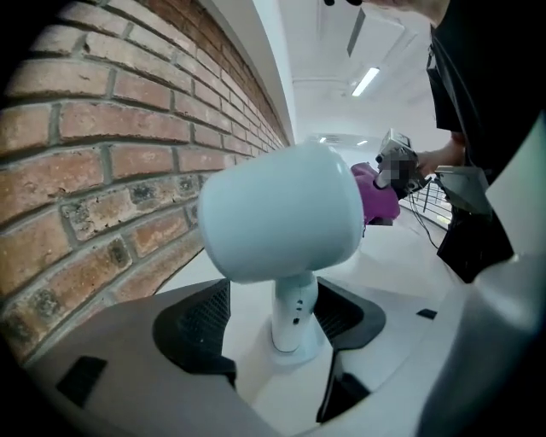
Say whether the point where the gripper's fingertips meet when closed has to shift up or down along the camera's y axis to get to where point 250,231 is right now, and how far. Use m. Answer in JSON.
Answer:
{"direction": "up", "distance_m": 0.048}

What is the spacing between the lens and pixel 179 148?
0.655 ft

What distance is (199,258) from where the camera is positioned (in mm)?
254

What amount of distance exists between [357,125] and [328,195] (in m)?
4.309

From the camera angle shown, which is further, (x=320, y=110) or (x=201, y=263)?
(x=320, y=110)

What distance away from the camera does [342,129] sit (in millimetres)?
3002

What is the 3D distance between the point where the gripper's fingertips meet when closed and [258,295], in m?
0.115

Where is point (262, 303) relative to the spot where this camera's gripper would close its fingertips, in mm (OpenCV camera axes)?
(-22, 80, 69)

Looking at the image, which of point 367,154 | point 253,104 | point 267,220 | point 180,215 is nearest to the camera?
point 267,220

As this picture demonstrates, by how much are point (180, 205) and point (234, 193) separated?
0.766ft

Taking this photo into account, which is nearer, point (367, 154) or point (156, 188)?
point (156, 188)

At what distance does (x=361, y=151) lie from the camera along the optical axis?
336.6 centimetres

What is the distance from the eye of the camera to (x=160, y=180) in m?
0.172

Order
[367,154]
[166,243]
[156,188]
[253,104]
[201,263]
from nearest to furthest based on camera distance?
[156,188] → [166,243] → [201,263] → [253,104] → [367,154]

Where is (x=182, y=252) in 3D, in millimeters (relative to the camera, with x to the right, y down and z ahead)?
(-175, 69, 221)

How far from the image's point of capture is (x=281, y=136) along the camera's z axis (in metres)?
1.384

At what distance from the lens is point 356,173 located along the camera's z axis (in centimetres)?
25.3

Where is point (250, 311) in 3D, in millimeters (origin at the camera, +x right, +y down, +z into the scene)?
(-31, 139, 164)

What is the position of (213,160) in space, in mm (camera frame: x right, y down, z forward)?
(-151, -148, 308)

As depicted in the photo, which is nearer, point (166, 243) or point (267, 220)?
point (267, 220)

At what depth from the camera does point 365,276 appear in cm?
19.1

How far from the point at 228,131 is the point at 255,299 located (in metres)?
0.455

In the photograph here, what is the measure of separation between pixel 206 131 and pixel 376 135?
443.5 cm

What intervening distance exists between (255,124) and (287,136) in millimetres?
1401

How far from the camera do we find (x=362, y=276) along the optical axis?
0.193m

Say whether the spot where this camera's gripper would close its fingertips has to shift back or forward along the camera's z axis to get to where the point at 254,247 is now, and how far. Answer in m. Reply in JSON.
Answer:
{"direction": "back", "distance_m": 0.058}

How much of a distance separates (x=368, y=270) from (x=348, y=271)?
0.044 metres
